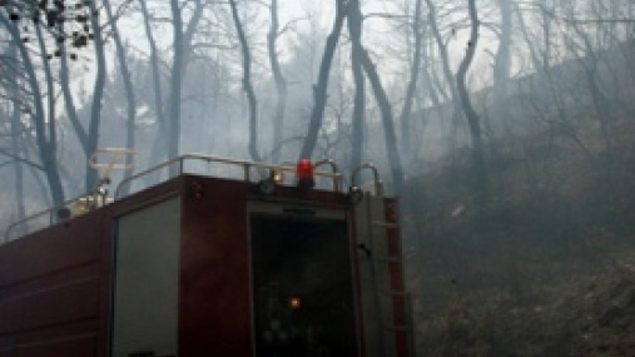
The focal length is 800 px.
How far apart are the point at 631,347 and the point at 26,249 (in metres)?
7.10

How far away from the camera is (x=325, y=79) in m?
22.9

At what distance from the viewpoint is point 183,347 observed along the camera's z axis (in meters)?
6.20

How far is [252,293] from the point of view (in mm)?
6582

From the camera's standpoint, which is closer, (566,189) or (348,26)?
(566,189)

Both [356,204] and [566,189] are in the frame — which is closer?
[356,204]

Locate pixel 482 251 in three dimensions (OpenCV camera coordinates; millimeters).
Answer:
(3750, 1607, 18162)

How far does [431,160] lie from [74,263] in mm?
24002

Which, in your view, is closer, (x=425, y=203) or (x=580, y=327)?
(x=580, y=327)

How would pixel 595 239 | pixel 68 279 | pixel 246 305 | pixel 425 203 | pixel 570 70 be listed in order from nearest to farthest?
pixel 246 305 → pixel 68 279 → pixel 595 239 → pixel 425 203 → pixel 570 70

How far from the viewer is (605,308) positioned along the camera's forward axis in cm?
1135

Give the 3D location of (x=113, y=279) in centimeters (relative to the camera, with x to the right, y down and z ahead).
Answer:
(-176, 86, 711)

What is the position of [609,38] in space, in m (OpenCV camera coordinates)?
(10.03, -4.81, 26.63)

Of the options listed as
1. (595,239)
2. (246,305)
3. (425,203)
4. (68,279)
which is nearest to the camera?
(246,305)

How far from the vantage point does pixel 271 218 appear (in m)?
7.02

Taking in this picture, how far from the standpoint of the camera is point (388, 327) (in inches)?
292

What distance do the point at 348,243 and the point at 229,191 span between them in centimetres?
138

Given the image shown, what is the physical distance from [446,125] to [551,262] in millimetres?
23648

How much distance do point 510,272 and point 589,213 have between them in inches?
122

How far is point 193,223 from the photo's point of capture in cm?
646

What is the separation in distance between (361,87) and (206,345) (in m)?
19.4

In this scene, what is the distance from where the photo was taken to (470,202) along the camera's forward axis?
21.2 meters

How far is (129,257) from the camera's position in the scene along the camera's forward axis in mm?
7002
